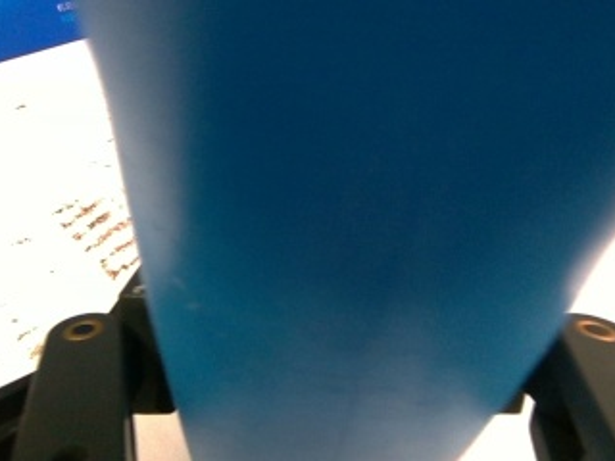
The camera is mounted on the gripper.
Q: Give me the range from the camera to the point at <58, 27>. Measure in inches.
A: roughly 12.8 in
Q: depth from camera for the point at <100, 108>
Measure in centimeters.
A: roughly 27.0 cm
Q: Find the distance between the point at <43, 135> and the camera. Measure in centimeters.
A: roughly 24.5 cm
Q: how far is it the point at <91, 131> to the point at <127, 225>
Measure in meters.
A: roughly 0.092 m
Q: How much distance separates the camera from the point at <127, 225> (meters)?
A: roughly 0.200 m
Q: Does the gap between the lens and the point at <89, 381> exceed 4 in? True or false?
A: false
